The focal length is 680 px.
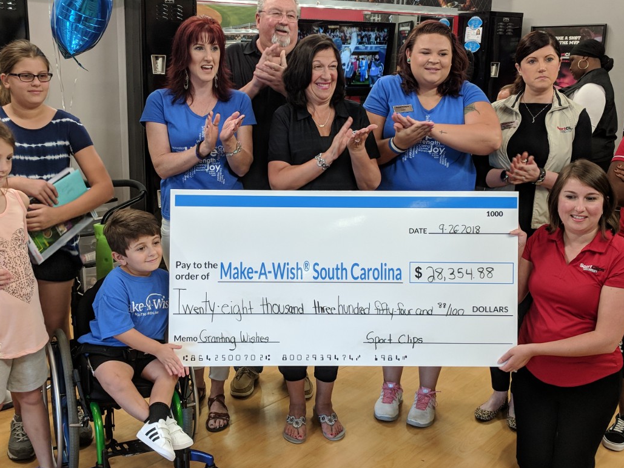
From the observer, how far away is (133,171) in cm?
533

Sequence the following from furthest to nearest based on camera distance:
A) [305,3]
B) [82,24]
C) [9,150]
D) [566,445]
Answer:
[305,3] > [82,24] > [566,445] > [9,150]

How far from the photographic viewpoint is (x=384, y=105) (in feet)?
9.13

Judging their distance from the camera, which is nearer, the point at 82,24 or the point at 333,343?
the point at 333,343

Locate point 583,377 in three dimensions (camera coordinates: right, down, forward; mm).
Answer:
(987, 523, 2527)

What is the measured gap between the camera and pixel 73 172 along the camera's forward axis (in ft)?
8.13

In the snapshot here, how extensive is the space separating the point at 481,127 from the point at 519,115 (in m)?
0.37

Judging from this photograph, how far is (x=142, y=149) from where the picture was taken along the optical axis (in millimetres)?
5135

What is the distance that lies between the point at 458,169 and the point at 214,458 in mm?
1514

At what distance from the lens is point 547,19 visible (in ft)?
23.9

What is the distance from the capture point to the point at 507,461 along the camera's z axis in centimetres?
278

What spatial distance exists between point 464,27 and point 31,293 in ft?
19.7

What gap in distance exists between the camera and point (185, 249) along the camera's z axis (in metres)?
2.35

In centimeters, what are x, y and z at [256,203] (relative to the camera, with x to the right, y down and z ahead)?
(-20, -11, 238)

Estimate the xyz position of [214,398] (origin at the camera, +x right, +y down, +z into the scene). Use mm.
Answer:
(-434, 730, 2994)

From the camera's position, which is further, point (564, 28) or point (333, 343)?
point (564, 28)

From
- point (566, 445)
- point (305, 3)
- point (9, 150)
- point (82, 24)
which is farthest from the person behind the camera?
point (305, 3)

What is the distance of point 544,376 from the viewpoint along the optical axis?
2.58 m

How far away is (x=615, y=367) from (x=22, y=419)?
2.20 m

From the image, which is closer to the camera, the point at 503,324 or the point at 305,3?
the point at 503,324

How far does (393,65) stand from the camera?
6.73 m

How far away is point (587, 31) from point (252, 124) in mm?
5400

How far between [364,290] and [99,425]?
101cm
